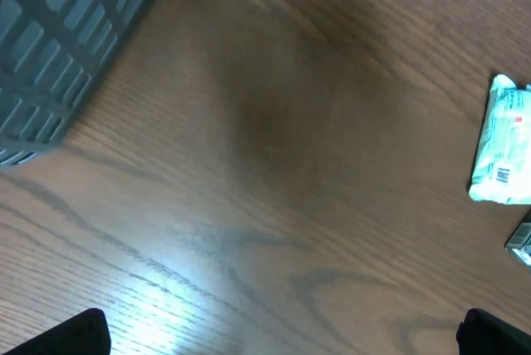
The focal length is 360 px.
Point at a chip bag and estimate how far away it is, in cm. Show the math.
Location: (513, 180)
Edges: (509, 203), (529, 87)
Size in the image = √((529 − 509)² + (203 − 87)²) = 118 px
Real size ≈ 11.1 cm
Distance = focal length × real size / size in the image = 360 × 11.1 / 118 = 33.9 cm
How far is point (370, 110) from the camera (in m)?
0.35
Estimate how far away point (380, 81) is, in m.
0.35
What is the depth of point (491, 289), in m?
0.37
